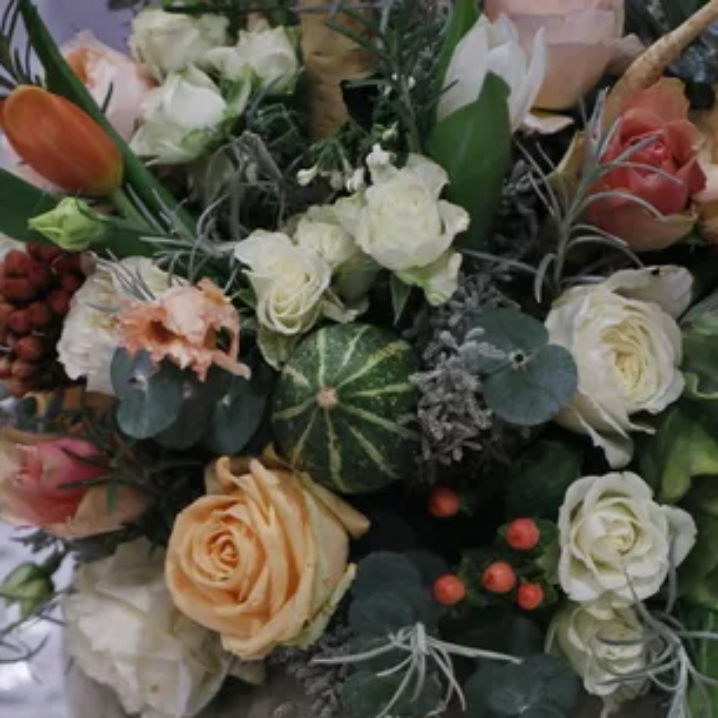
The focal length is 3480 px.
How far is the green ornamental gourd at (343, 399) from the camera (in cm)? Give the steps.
Endpoints: (346, 323), (346, 496)
Real size ≈ 5.5 cm
Size in pixels = 496 − 323 = 173 px
Depth = focal length × real size ÷ size in pixels = 3480 × 5.5 ÷ 173 = 110.6 cm
